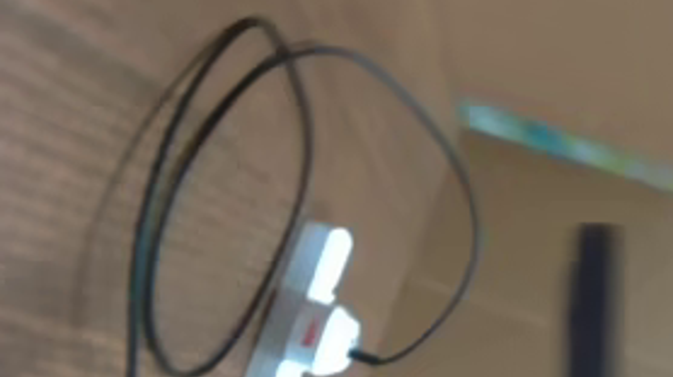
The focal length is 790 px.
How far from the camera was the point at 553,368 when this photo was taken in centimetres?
90.7

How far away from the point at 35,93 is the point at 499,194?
2.484 ft

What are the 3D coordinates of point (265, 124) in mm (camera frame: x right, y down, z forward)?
(-40, -37, 483)

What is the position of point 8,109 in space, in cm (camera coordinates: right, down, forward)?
(-11.0, -2.6, 29.3)

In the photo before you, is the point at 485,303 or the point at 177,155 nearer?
the point at 177,155

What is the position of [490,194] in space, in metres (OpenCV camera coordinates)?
(0.198, 0.008, 0.993)

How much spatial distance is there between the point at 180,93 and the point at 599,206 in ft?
2.282

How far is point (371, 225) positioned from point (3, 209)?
0.481 metres

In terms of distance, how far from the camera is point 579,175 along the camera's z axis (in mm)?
971

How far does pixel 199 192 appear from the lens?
0.433m

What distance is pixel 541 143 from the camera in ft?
3.240

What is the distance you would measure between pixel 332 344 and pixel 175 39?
26.6 centimetres

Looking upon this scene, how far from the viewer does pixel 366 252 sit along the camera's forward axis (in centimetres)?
77.0

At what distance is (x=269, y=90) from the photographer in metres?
0.477

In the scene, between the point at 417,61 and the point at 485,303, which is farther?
the point at 485,303

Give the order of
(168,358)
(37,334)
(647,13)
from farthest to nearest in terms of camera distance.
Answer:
(647,13) → (168,358) → (37,334)

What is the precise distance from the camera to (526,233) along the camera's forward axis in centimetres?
96.6

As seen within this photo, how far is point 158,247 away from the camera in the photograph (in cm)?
40.4

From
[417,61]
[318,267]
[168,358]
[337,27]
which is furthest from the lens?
[417,61]

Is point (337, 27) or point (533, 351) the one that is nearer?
point (337, 27)

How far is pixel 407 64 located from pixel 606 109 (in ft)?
0.802

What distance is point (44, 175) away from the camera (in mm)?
321

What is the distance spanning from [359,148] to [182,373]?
0.827 ft
